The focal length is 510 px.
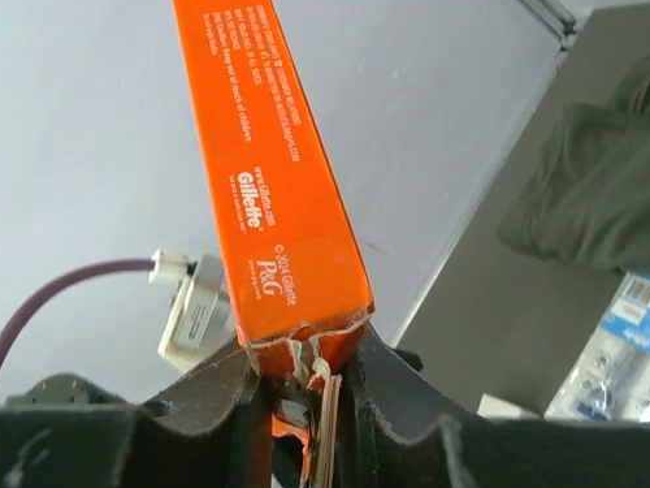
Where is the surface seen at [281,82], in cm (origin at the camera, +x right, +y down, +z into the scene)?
(-0.9, -3.5, 11.0)

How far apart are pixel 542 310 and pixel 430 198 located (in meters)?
0.301

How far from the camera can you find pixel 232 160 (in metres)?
0.100

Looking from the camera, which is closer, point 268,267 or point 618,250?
point 268,267

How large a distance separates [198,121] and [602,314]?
0.562 m

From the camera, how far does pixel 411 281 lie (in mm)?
903

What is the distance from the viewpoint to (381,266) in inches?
34.36

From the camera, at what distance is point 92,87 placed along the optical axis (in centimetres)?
63.2

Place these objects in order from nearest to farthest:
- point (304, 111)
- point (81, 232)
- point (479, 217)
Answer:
point (304, 111)
point (81, 232)
point (479, 217)

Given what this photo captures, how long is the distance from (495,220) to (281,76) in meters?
0.683

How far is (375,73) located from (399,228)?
0.837 feet

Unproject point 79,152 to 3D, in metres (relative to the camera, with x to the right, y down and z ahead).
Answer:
(-0.316, -0.117, 0.650)

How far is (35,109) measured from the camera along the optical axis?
0.618 metres

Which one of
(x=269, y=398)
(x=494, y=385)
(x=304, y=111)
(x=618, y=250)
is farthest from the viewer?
(x=494, y=385)

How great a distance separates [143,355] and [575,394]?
592mm

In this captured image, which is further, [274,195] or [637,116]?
[637,116]

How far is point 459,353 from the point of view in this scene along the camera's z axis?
0.697 m

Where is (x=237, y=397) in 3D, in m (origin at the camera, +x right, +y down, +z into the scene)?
(-0.014, 0.024, 0.079)

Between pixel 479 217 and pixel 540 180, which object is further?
pixel 479 217

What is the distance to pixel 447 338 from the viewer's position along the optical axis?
0.727 metres

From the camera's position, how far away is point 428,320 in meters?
0.775

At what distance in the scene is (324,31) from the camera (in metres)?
0.709
